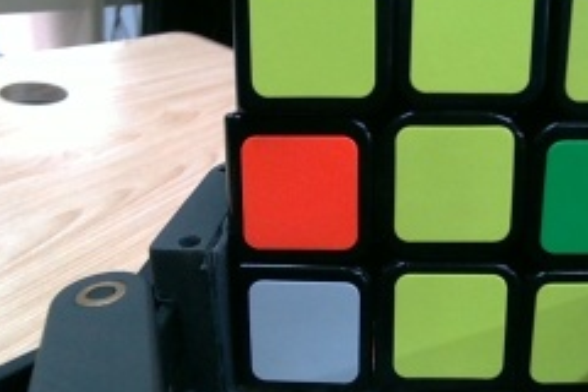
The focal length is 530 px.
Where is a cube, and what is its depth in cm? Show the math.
Position in the image: (456, 172)
Endpoints: (395, 183), (513, 183)
Size in pixels = 513 − 395 = 118 px
Actual size ≈ 1.7 cm
Depth = focal length × actual size / size in pixels = 530 × 1.7 / 118 = 7.6 cm
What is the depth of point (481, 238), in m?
0.078
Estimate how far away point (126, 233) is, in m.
0.305
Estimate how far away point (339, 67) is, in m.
0.072
